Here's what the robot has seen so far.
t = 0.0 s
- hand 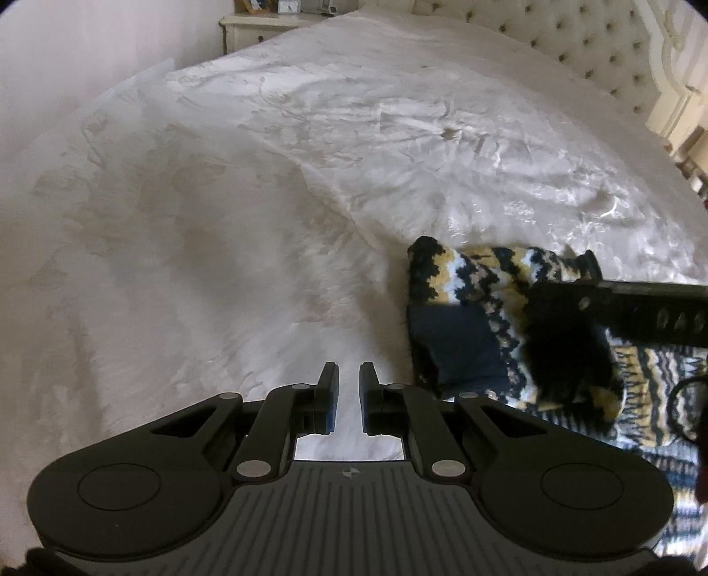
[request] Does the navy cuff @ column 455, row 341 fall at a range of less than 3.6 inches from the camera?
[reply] no
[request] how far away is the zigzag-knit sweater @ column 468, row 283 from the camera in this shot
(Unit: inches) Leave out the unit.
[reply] 9.7
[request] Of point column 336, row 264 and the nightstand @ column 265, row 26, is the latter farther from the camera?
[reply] yes
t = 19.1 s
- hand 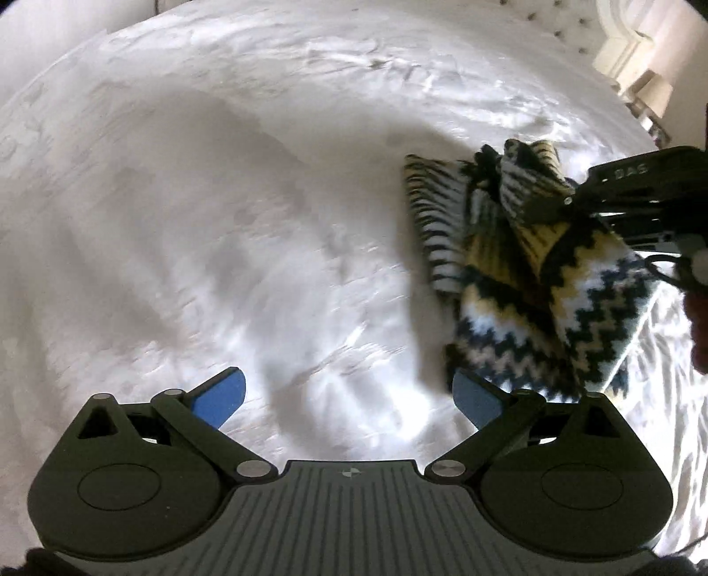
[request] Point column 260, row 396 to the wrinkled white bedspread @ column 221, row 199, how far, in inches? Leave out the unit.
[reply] 5.4
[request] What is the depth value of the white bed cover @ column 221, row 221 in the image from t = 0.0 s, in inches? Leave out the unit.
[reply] 9.6
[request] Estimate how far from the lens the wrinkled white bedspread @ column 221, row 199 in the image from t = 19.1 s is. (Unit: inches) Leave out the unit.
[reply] 8.4
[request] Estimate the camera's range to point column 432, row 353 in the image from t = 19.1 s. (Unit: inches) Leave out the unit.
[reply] 8.4
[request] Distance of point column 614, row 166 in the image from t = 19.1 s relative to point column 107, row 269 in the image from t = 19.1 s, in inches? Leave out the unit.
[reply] 12.6
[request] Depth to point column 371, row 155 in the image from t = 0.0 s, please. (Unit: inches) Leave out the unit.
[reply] 13.3
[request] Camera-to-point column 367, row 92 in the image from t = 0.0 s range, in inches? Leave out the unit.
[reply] 17.4
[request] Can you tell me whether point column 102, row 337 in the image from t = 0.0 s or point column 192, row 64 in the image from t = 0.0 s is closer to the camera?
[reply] point column 102, row 337 in the image from t = 0.0 s
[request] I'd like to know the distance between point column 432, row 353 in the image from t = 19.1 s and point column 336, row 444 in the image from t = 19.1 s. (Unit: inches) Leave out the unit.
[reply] 3.5
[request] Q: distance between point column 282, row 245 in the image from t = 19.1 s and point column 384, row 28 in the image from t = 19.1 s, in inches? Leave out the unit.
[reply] 23.1
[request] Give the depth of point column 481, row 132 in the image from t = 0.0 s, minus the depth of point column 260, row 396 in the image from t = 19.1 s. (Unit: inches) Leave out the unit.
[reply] 10.7
